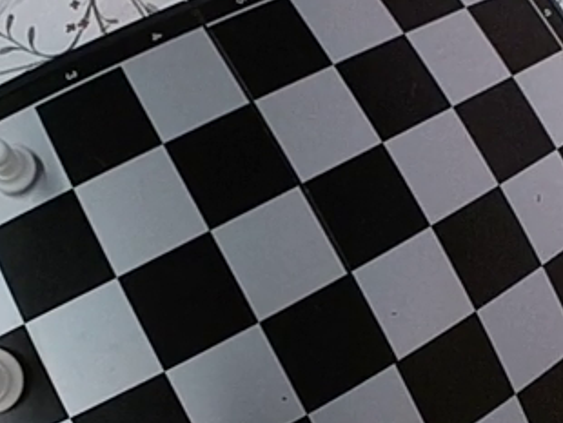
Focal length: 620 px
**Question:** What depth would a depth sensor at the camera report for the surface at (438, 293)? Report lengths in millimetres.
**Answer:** 195mm

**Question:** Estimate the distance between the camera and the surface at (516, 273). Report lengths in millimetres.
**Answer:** 202mm

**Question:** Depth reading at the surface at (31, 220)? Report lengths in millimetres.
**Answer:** 179mm

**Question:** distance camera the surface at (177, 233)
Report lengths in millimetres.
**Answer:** 186mm

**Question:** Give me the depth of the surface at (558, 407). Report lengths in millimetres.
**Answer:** 193mm

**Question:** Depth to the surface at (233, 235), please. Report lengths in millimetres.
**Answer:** 188mm

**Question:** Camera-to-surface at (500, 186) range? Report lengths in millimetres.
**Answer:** 208mm

